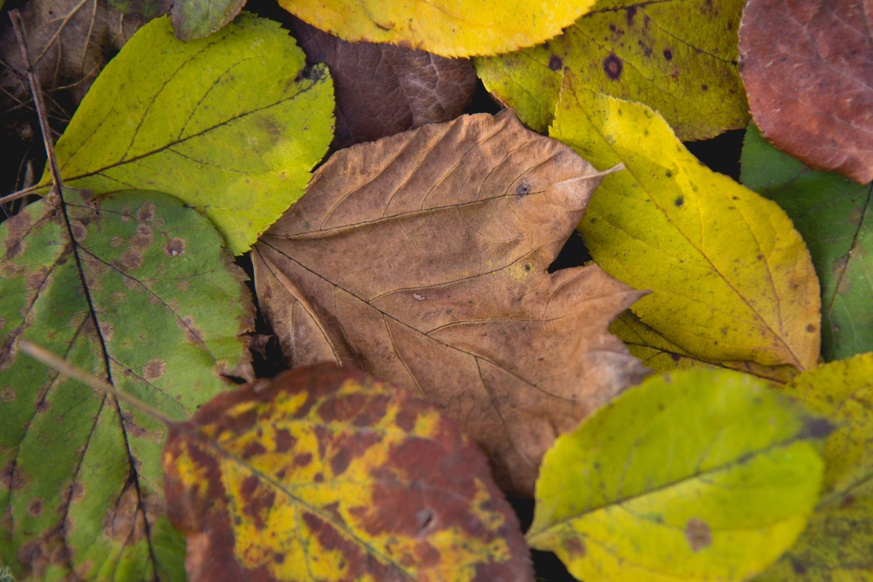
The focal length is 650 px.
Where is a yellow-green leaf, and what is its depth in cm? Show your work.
Pixel: (691, 239)
Edge pixels: (562, 88), (809, 367)
Size in the image = √((809 − 562)² + (367 − 88)²) = 373 px
True size ≈ 7.2 cm
Distance from the camera = focal length × true size ÷ size in the image = 650 × 7.2 ÷ 373 = 12.5 cm
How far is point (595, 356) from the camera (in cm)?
11.9
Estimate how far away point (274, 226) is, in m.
0.14
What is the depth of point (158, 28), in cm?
13.0
